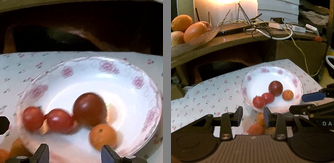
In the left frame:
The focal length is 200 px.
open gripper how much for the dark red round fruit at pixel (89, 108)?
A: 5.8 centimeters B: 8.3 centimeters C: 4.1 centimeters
C
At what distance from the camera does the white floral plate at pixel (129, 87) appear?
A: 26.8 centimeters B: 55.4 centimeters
A
